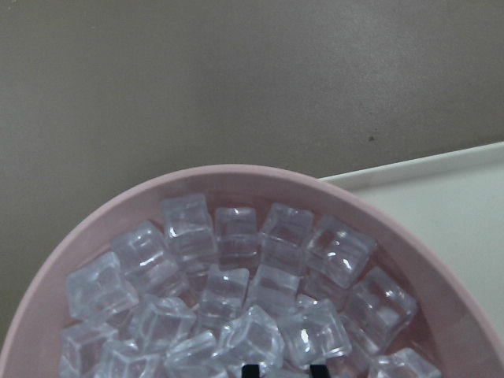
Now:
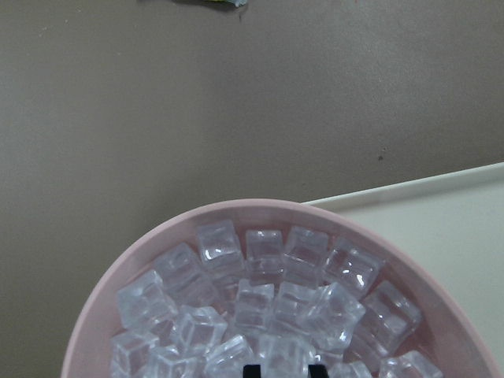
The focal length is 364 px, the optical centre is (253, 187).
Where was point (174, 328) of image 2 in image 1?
[133, 320]
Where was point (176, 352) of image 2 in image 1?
[135, 347]
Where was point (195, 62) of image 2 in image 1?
[174, 36]
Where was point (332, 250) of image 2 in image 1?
[317, 231]
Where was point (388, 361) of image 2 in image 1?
[379, 360]
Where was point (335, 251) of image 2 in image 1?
[320, 233]
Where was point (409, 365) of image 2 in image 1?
[402, 364]
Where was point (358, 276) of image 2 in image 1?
[346, 261]
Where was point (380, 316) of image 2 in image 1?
[371, 306]
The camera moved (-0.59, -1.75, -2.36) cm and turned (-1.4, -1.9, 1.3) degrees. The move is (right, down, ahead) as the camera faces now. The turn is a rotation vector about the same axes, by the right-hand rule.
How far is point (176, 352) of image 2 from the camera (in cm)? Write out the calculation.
Match in image 1: (135, 347)
Lens distortion: small
With the camera's turn undone = (135, 347) rotated by (1.4, 1.9, -1.3) degrees = (153, 337)
Disparity in x = 153 - 176 = -23 px
Pixels from centre = 153 - 253 = -100 px
Depth = (focal length · move right - pixels from centre · move ahead) / disparity = (364 · (-0.59) - (-100) · (-2.36)) / (-23) = (-214.76 - 236) / (-23) = -450.76 / (-23) = 19.6 cm
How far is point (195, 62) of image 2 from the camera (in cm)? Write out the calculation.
Match in image 1: (174, 36)
Lens distortion: small
With the camera's turn undone = (174, 36) rotated by (1.4, 1.9, -1.3) degrees = (182, 28)
Disparity in y = 28 - 62 = -34 px
Pixels from centre = 28 - 187 = -159 px
Depth = (focal length · move down - pixels from centre · move ahead) / disparity = (364 · (-1.75) - (-159) · (-2.36)) / (-34) = (-637 - 375.24) / (-34) = -1012.24 / (-34) = 29.8 cm
